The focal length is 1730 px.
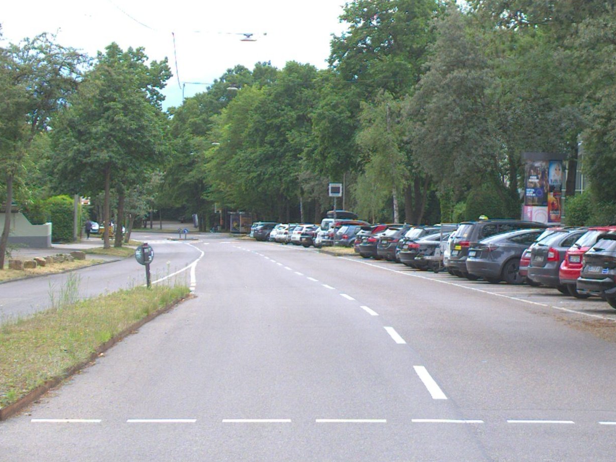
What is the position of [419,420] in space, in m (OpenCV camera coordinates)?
(0.85, 1.43, 13.20)

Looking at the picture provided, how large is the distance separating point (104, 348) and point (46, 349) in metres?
0.60

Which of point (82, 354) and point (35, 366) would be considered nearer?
point (35, 366)

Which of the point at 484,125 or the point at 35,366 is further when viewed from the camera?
the point at 484,125

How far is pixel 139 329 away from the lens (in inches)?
845

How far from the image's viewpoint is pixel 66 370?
615 inches

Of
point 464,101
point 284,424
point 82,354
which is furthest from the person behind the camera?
point 464,101

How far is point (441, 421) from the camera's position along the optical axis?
12.8 m

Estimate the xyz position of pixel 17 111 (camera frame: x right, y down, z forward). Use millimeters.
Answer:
(-7953, -3258, 47534)

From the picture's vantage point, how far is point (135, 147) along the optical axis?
79.5 meters

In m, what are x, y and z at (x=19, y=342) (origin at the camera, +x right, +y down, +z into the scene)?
(-3.12, 1.20, 18.76)

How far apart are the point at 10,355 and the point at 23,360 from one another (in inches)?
27.8

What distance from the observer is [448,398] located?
1452 cm

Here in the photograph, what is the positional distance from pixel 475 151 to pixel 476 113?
1577 millimetres

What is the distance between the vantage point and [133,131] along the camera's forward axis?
7948 centimetres

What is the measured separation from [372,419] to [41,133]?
3637cm

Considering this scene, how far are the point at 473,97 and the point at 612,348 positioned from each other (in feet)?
151

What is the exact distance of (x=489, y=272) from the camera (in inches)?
1739

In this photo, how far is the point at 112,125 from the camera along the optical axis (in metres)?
79.0

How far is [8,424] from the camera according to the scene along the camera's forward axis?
1265 cm

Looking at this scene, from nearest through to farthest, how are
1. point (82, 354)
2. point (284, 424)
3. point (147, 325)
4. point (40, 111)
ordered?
point (284, 424) → point (82, 354) → point (147, 325) → point (40, 111)

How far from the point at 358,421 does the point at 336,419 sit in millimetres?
323
